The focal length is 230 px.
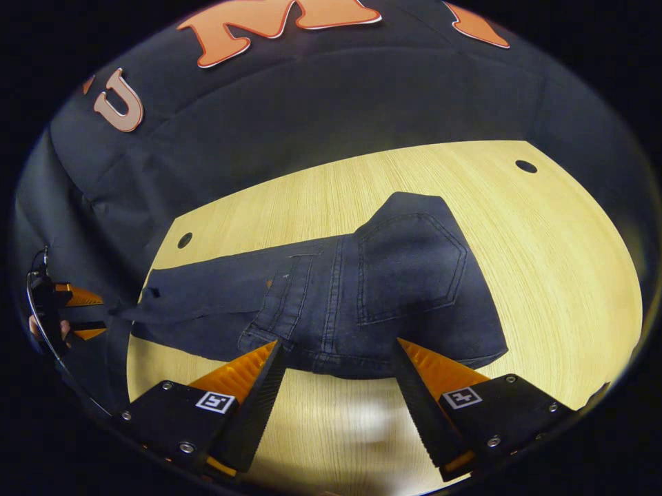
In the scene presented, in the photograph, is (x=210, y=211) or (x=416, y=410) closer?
(x=416, y=410)

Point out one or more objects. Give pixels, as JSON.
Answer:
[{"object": "pale wood-grain table", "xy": [564, 262]}]

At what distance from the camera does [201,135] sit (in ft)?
1.364

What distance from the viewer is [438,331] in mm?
154

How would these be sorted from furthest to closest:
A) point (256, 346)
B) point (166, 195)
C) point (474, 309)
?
point (166, 195) > point (256, 346) > point (474, 309)

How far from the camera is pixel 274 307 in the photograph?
0.241 m

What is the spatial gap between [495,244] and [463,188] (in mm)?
143

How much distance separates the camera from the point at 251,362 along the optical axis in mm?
117

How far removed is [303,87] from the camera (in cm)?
33.4

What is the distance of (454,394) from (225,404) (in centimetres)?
9.9

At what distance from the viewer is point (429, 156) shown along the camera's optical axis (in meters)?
0.418

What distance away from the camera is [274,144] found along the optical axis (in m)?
0.466

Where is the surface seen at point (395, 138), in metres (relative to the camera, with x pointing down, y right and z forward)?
(-0.294, 0.151, 0.444)

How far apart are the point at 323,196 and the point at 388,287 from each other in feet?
0.968

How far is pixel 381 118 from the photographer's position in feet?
1.310

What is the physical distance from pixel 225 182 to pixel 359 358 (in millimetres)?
606

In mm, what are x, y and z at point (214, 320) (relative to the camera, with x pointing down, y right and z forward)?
(125, -177, 286)

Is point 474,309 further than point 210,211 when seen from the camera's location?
No
